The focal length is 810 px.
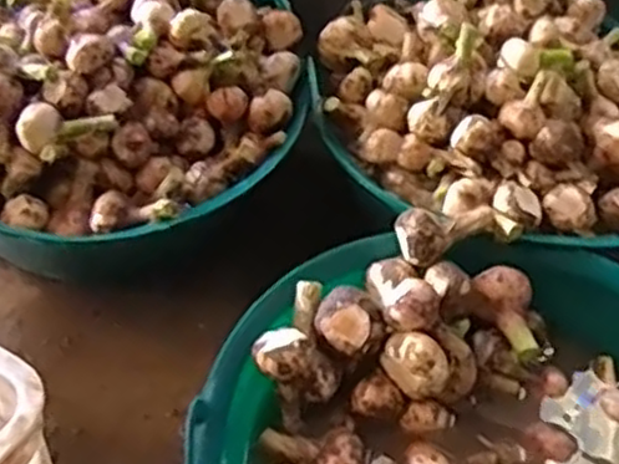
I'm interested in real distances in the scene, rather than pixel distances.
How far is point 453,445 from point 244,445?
20.2cm

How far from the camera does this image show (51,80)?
0.936 meters

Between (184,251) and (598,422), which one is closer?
(598,422)

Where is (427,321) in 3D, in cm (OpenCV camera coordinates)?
(11.2, 8.4, 76.8)

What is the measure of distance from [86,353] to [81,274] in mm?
111

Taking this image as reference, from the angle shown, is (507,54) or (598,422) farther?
(507,54)

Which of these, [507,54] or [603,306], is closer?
[603,306]

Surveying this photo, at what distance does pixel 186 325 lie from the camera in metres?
0.982

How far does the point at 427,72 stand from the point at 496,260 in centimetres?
26.3

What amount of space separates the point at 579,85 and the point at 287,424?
550 millimetres

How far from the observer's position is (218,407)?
2.416 feet

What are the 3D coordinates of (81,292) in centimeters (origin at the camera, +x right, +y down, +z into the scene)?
(-28.3, 7.5, 101.9)

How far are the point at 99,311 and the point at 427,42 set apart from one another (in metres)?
0.536

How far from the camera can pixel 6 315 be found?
1.002 m

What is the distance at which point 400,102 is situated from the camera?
0.979 m

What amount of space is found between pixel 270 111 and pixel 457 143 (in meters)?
0.235

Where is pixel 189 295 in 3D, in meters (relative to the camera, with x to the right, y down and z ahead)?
(-0.146, 0.077, 1.003)

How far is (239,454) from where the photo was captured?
0.745 m

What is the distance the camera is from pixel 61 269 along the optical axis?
1.028 metres

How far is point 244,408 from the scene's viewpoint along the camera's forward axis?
2.506 ft

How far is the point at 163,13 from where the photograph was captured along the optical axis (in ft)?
3.284
